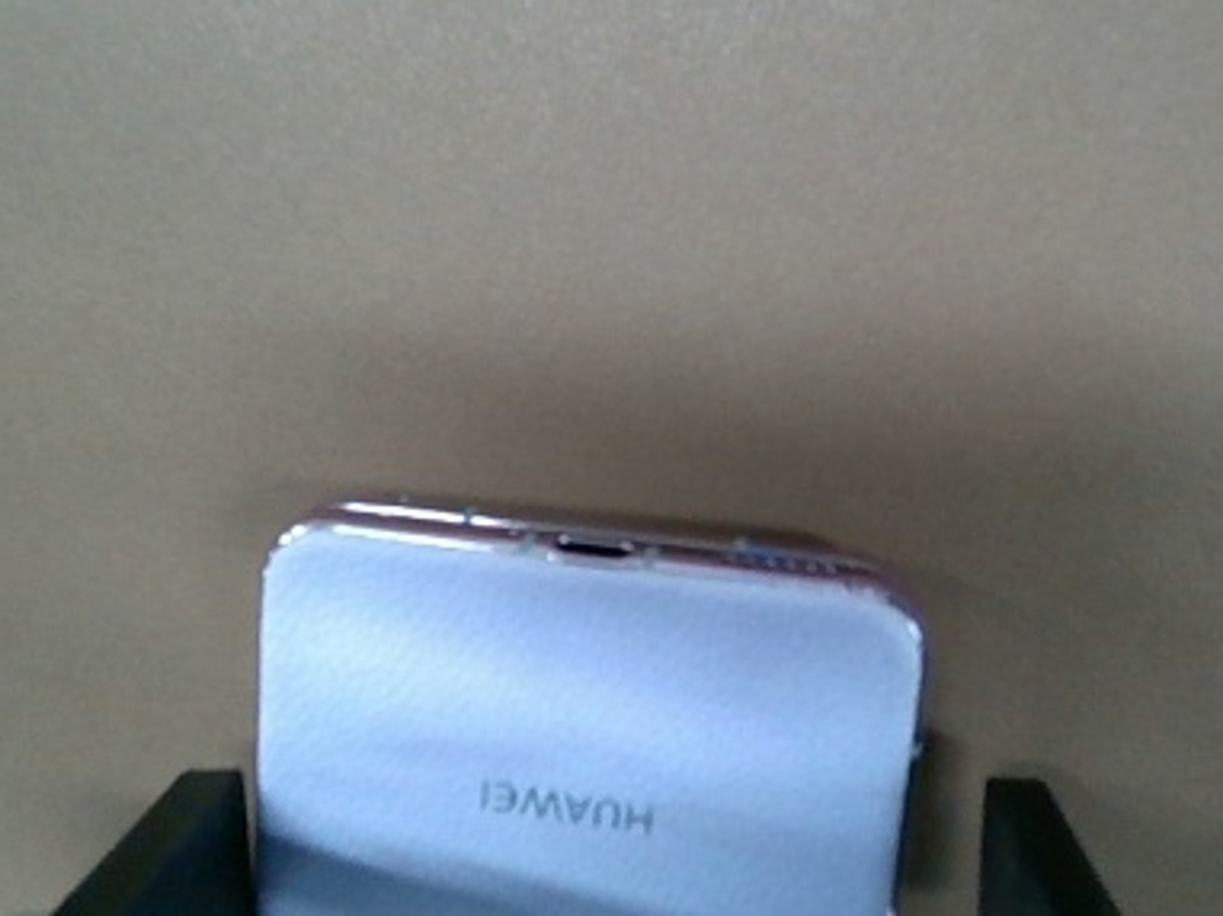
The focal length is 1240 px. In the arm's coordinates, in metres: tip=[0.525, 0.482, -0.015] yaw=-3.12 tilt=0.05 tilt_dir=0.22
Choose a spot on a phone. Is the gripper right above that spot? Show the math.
Phone: pixel (587, 760)
Where the gripper would land: (630, 808)
Gap right in the picture ≈ -0.002 m
Gap up in the picture ≈ 0.019 m
Picture right, in the arm's axes = (cos(yaw), sin(yaw)) = (cos(-3.12), sin(-3.12)) = (-1.000, -0.022)
Picture up, in the arm's axes = (-sin(yaw), cos(yaw)) = (0.022, -1.000)
Move = gap right × picture right + gap up × picture up = -0.002 × (-1.000, -0.022) + 0.019 × (0.022, -1.000) = (0.002, -0.019) m
New position = tip + move = (0.525, 0.482) + (0.002, -0.019) = (0.527, 0.463) m
Length of the move = √(0.002² + (-0.019)²) = 0.019 m
Lined up (within 0.02 m)? 0.019 < 0.02, so yes
